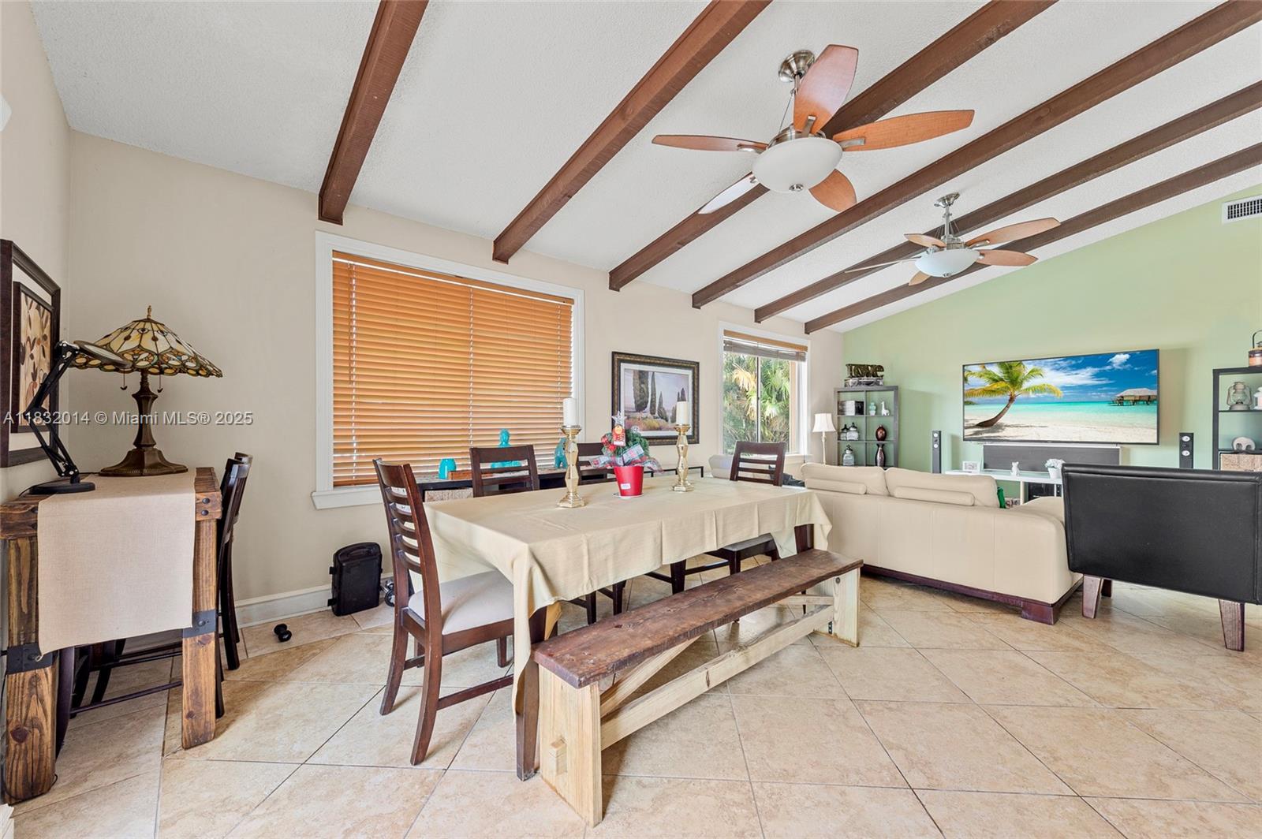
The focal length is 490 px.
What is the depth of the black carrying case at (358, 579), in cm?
307.2
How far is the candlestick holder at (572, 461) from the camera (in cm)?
236.0
